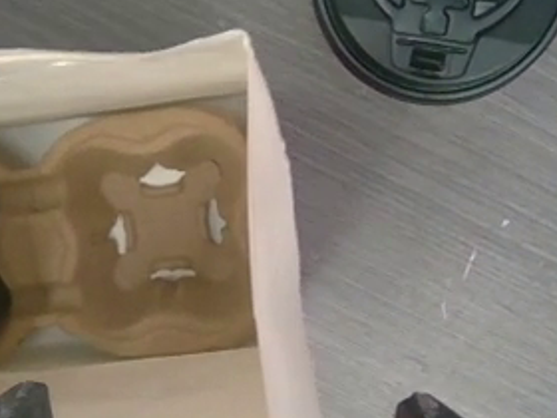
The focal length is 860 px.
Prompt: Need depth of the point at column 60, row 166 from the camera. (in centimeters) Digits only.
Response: 38.0

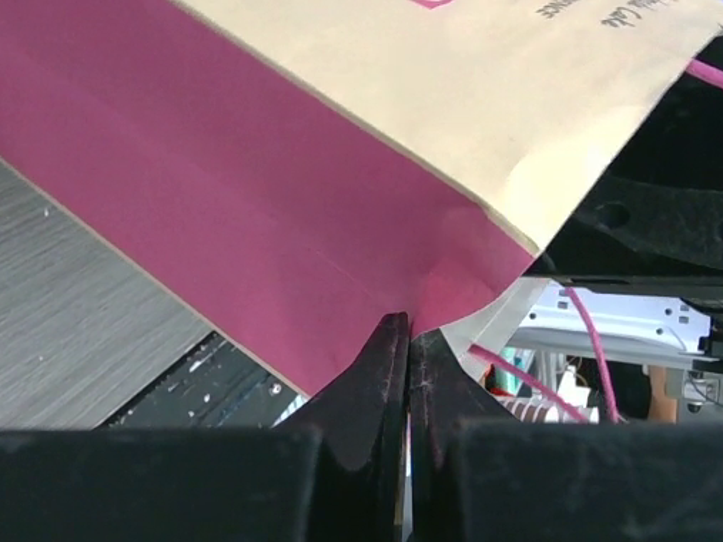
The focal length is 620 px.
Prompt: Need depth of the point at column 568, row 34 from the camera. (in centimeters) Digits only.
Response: 13.9

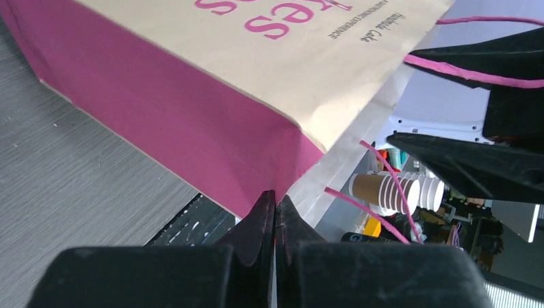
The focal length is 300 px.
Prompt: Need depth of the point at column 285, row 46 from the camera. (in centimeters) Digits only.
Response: 13.2

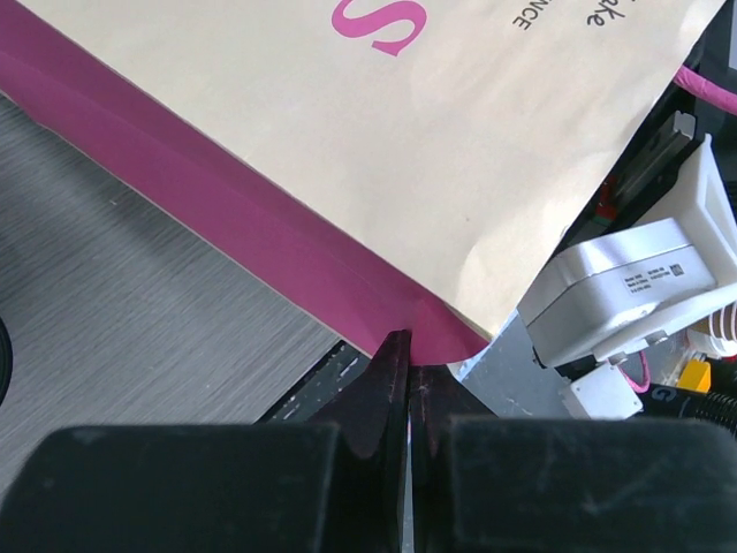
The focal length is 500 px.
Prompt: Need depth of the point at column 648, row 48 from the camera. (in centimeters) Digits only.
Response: 10.1

